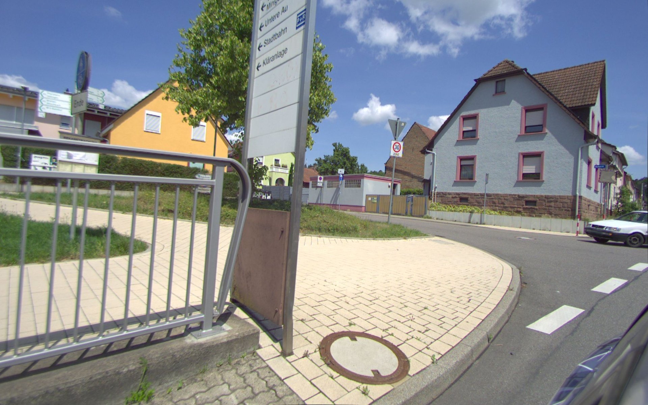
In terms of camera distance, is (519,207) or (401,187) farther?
(401,187)

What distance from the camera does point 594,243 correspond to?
39.7 ft

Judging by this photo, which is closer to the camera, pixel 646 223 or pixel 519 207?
pixel 646 223

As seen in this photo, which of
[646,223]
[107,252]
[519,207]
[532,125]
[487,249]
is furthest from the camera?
[532,125]

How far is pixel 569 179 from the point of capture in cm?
1913

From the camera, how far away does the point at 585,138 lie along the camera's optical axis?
61.4 ft

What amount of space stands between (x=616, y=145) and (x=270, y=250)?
35.3 m

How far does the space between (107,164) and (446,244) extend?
19195 mm

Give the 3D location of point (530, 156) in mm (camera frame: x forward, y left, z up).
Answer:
(20716, -13040, 2488)

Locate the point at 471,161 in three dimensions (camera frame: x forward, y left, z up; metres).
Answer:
(23.31, -10.59, 2.50)

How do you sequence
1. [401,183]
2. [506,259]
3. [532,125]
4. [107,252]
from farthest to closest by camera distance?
[401,183], [532,125], [506,259], [107,252]

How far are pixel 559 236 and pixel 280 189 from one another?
31.3 metres

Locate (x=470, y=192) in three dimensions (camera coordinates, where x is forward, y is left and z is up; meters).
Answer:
(23.01, -10.39, 0.43)

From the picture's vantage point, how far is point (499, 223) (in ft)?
68.3

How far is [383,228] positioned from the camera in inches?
434

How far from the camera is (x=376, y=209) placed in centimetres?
2865

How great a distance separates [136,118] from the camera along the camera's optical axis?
25.3 metres

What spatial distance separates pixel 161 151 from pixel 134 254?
3.95 metres

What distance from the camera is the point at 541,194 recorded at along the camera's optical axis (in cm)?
2004

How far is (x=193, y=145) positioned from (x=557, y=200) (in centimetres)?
2603

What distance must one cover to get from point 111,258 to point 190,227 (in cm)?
327

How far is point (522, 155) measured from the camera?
20.9m
